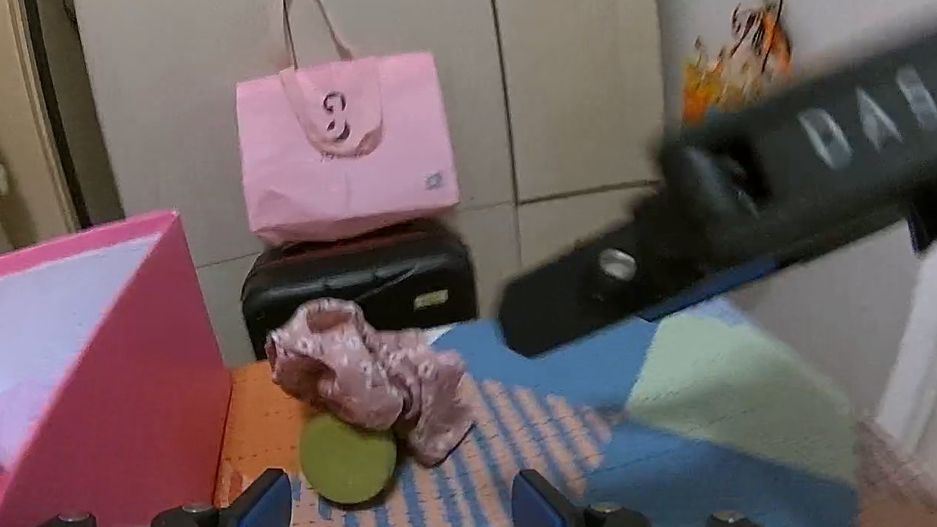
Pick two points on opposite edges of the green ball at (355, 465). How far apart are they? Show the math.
Actual span ≈ 3.9 cm
Edge pixels: (299, 449), (392, 476)
Span in pixels = √((392 − 299)² + (476 − 449)²) = 97 px
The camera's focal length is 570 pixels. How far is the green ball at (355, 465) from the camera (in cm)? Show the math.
Depth = focal length × actual span / span in pixels = 570 × 3.9 / 97 = 22.9 cm
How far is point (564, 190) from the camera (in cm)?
102.1
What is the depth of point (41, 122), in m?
0.877
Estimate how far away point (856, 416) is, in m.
0.217
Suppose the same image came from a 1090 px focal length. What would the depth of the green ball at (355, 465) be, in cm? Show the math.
Depth = focal length × actual span / span in pixels = 1090 × 3.9 / 97 = 43.8 cm
